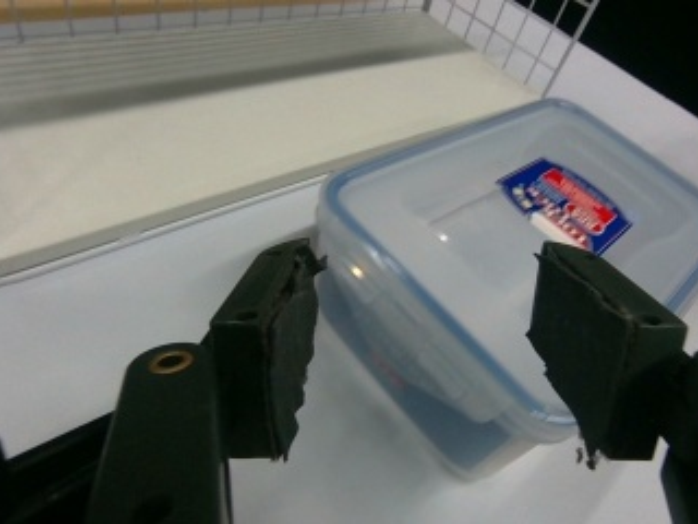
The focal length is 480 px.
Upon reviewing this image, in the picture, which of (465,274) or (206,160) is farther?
(206,160)

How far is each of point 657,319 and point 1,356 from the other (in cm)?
20.9

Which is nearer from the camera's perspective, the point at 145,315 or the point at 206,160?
the point at 145,315

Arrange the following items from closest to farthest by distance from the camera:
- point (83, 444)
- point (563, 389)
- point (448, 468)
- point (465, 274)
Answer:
point (83, 444) < point (563, 389) < point (465, 274) < point (448, 468)

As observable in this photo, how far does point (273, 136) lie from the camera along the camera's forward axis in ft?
0.911

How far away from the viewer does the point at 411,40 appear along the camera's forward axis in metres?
0.407

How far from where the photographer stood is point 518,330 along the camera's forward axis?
0.150 metres

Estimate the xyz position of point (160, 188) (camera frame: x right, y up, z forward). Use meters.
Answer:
(-0.090, 0.035, 0.234)

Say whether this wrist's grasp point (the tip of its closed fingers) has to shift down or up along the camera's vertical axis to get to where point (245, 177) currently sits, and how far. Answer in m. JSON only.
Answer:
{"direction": "up", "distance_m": 0.051}

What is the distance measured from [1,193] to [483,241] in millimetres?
204

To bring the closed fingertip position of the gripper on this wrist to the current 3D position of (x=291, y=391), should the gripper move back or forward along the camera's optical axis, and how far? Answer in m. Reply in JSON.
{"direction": "back", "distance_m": 0.027}

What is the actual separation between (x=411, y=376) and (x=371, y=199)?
65mm

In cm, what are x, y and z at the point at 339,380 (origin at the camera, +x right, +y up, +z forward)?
(-0.4, -5.0, 20.2)

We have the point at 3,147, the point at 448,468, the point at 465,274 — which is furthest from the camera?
the point at 3,147

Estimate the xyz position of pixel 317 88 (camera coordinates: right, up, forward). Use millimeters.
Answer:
(-21, 117, 322)

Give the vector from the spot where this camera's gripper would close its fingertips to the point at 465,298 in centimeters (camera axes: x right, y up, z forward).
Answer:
(2.1, -0.4, 4.2)

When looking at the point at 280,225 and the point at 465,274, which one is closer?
the point at 465,274

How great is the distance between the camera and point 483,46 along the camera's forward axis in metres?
0.470

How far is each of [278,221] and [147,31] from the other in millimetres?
177

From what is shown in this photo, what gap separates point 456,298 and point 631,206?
115mm

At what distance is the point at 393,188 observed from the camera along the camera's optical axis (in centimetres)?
18.2

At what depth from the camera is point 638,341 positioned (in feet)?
0.228

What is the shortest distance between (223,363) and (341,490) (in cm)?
12.2

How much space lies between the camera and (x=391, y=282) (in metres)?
0.156

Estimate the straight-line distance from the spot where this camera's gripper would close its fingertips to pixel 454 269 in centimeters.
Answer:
5.2

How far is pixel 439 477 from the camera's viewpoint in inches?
7.24

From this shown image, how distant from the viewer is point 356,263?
0.540 ft
